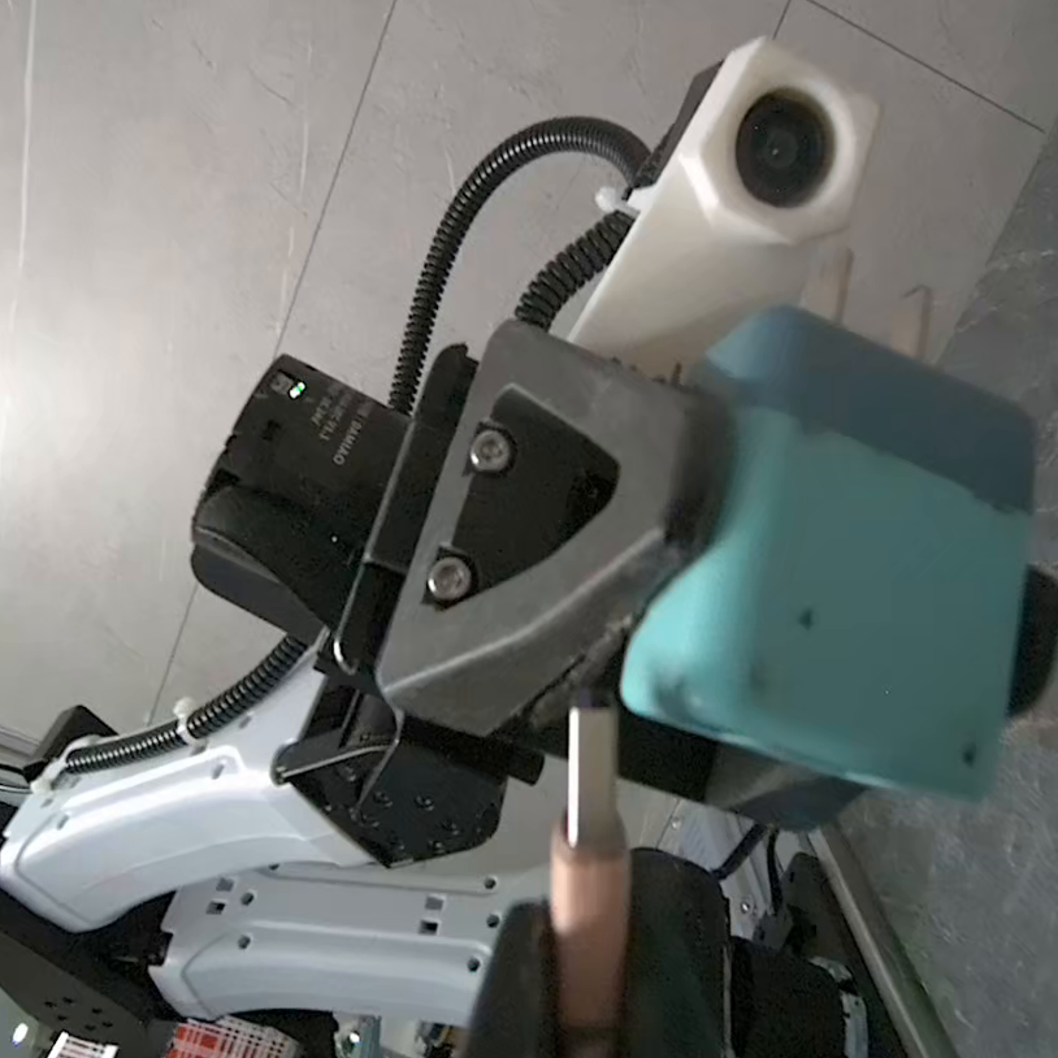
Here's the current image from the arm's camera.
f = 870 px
Width of the green charger block greater than 5 centimetres?
No
